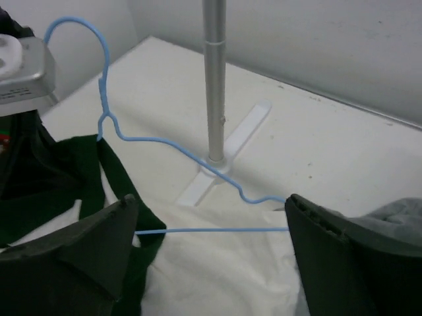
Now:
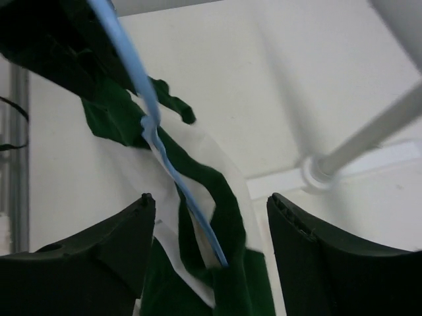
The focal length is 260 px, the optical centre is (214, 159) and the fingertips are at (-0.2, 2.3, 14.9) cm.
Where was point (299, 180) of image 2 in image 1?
[208, 178]
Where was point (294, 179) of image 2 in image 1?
[203, 180]
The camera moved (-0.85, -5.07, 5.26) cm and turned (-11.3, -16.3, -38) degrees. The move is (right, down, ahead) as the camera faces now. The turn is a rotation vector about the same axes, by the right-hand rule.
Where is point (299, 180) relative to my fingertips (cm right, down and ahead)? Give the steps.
Match in image 1: (208, 178)
Lens distortion: small
Corrected for the turn = (208, 178) rotated by (11.3, 16.3, 38) degrees = (284, 146)
Parallax in y = 146 - 180 = -34 px
Pixels from centre = 146 - 159 = -13 px
Depth = (focal length × move down - pixels from centre × move ahead) / parallax = (260 × (-5.07) - (-13) × 5.26) / (-34) = (-1318.2 - (-68.38)) / (-34) = -1249.82 / (-34) = 36.8 cm
Right of the camera = (x - centre x) × depth / focal length = (299 - 214) × 36.8 / 260 = 12.0 cm
Down from the camera = (y - centre y) × depth / focal length = (180 - 159) × 36.8 / 260 = 3.0 cm
From the fingertips = (right, down, depth) - fingertips = (12.0, 3.0, 36.8) - (-0.2, 2.3, 14.9) = (12.2, 0.7, 21.9) cm
Between the fingers? no
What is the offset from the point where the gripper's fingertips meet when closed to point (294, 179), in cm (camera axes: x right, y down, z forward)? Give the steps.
Match in image 1: (203, 180)
Lens distortion: small
Corrected for the turn = (203, 180) rotated by (11.3, 16.3, 38) degrees = (279, 145)
Parallax in y = 145 - 179 = -34 px
Pixels from centre = 145 - 159 = -14 px
Depth = (focal length × move down - pixels from centre × move ahead) / parallax = (260 × (-5.07) - (-14) × 5.26) / (-34) = (-1318.2 - (-73.64)) / (-34) = -1244.56 / (-34) = 36.6 cm
Right of the camera = (x - centre x) × depth / focal length = (294 - 214) × 36.6 / 260 = 11.3 cm
Down from the camera = (y - centre y) × depth / focal length = (179 - 159) × 36.6 / 260 = 2.8 cm
From the fingertips = (right, down, depth) - fingertips = (11.3, 2.8, 36.6) - (-0.2, 2.3, 14.9) = (11.5, 0.5, 21.7) cm
Between the fingers? no
